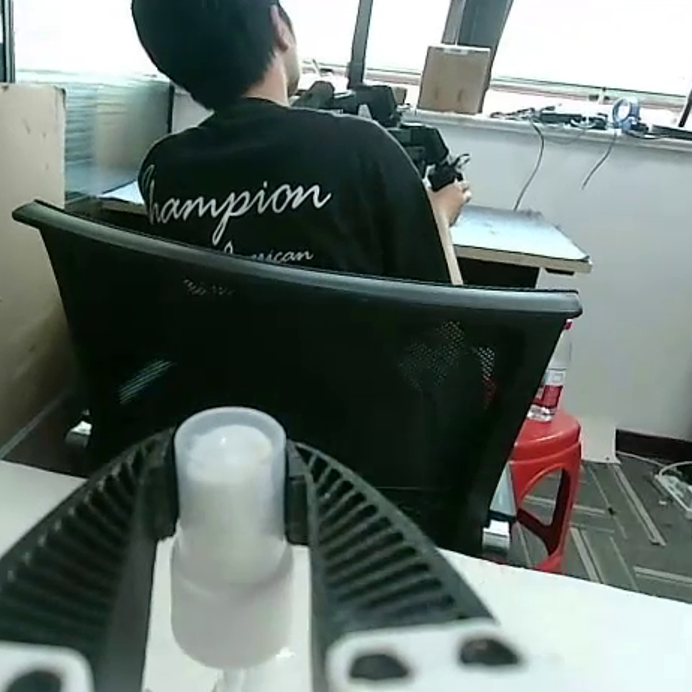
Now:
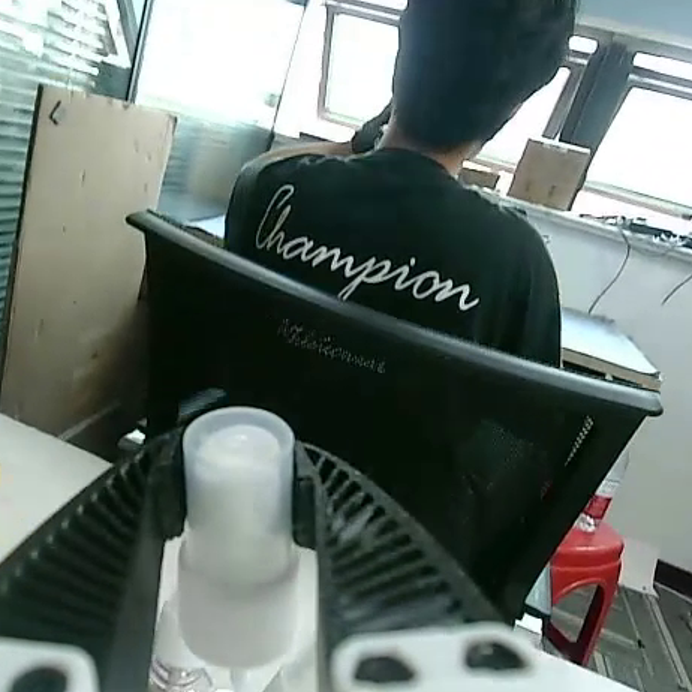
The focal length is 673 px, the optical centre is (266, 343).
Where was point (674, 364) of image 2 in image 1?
[603, 244]
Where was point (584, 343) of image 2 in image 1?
[513, 241]
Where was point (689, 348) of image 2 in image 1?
[614, 226]
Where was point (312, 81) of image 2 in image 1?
hidden
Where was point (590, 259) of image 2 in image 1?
[509, 157]
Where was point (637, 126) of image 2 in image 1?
[530, 14]
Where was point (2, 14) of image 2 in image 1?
out of view
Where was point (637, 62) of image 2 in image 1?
out of view
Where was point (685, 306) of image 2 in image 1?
[603, 186]
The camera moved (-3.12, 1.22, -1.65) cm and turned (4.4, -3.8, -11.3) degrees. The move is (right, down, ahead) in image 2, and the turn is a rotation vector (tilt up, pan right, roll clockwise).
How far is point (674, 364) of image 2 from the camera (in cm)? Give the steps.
Match in image 1: (603, 244)
Lens distortion: small
Without the rotation = (603, 244) rotated by (-4.4, 3.8, 11.3) degrees = (667, 368)
Shift in x = 667 - 674 = -7 px, too small to triangulate
Depth by eye ≈ 205.2 cm
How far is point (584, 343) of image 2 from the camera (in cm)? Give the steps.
Match in image 1: (513, 241)
Lens distortion: small
Without the rotation = (513, 241) rotated by (-4.4, 3.8, 11.3) degrees = (574, 347)
Shift in x = 574 - 584 = -10 px
Pixels from centre = 574 - 266 = 308 px
Depth = (focal length * move right - pixels from centre * move ahead) / shift = (673 * (-3.12) - 308 * (-1.65)) / (-10) = (-2099.76 - (-508.2)) / (-10) = -1591.56 / (-10) = 159.2 cm
